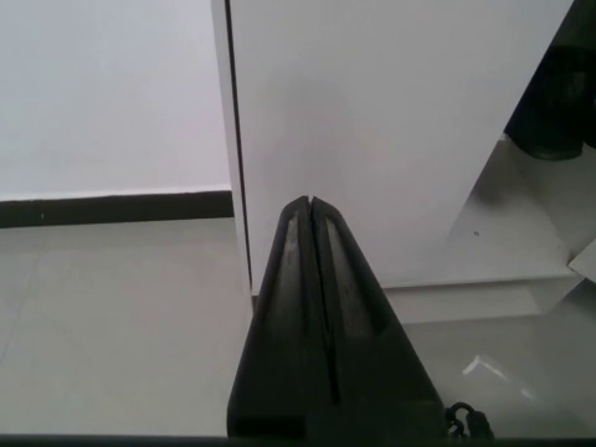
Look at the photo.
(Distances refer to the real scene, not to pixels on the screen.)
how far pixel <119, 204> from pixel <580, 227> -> The vector from pixel <119, 204> to pixel <580, 227> has a length of 0.822 m.
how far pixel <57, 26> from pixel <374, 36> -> The vector from pixel <57, 26> to pixel <374, 36> has a length of 0.480 m.
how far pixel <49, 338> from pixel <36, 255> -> The vector from pixel <49, 338> to pixel <36, 255> has a length of 0.188 m.
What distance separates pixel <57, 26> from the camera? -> Pixel <57, 26> appears at a camera distance of 0.549 m.
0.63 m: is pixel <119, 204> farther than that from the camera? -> Yes.
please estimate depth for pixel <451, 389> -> The scene depth at pixel <451, 389> is 0.690 m.
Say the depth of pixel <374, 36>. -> The depth of pixel <374, 36> is 0.322 m.
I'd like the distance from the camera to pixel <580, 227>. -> The camera sees pixel <580, 227> at a depth of 0.662 m.
